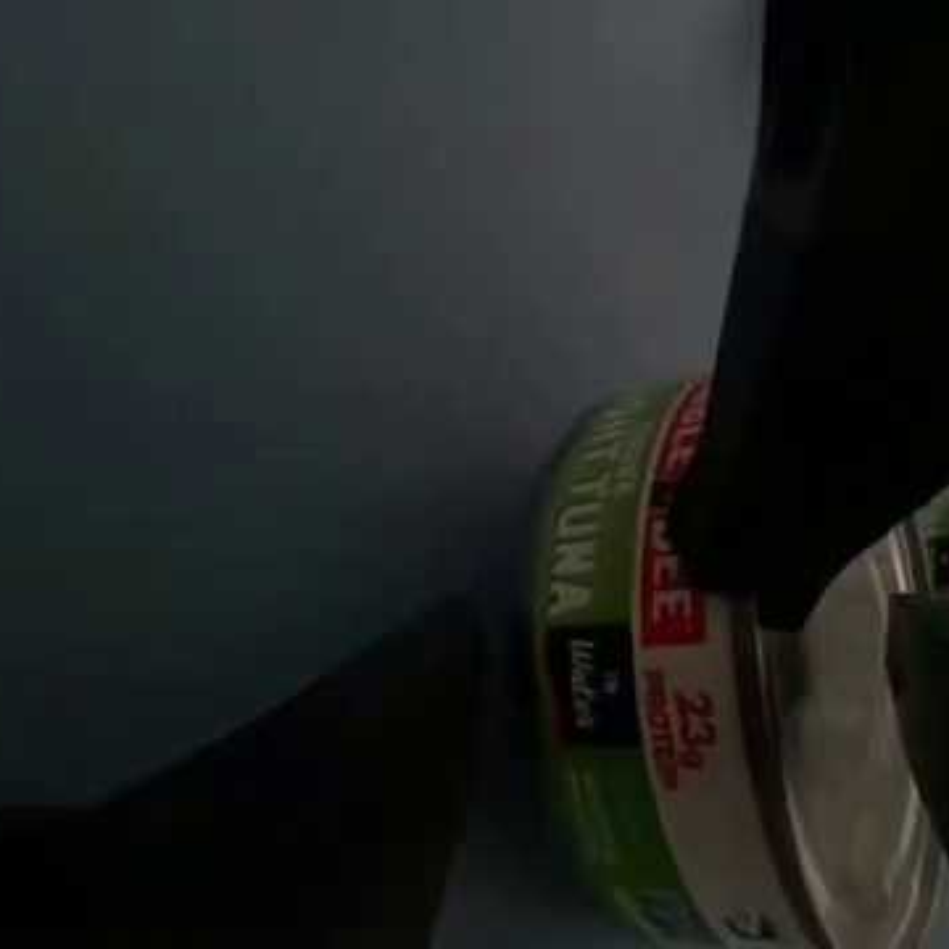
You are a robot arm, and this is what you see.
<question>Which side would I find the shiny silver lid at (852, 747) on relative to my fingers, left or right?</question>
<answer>right</answer>
